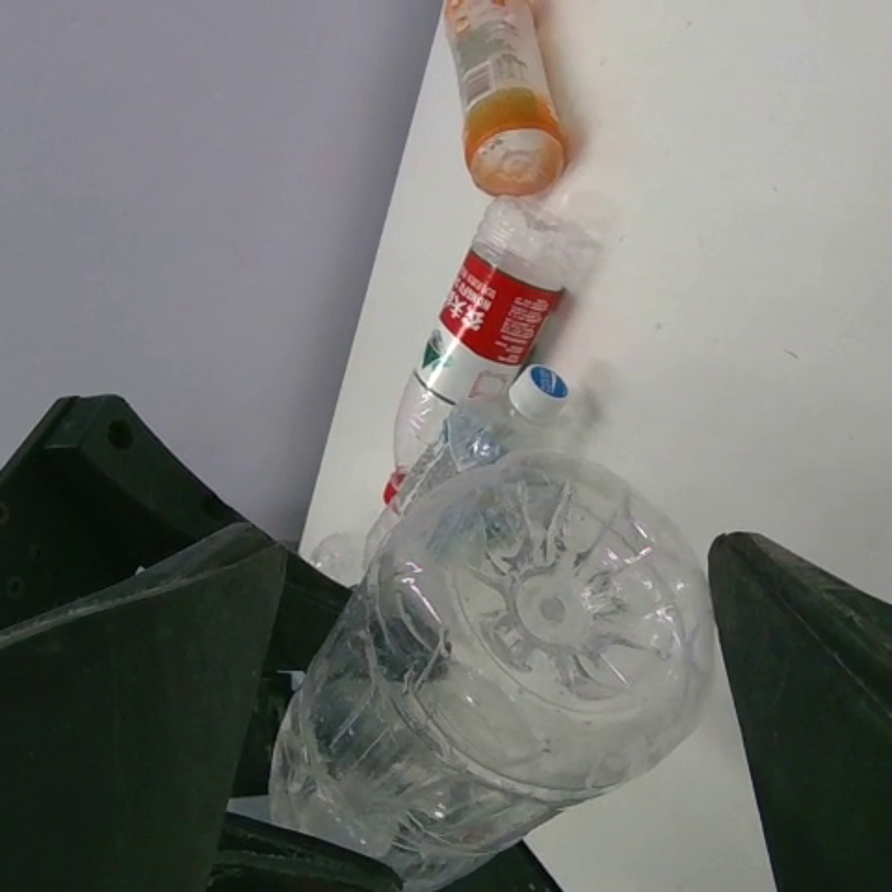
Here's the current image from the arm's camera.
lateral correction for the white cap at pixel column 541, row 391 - right
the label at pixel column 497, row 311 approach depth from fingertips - 28.9 cm
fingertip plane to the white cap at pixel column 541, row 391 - 22.5 cm
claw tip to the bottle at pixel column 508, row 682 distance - 2.6 cm
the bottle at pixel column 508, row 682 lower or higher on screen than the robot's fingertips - lower
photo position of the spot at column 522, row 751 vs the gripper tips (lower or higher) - lower
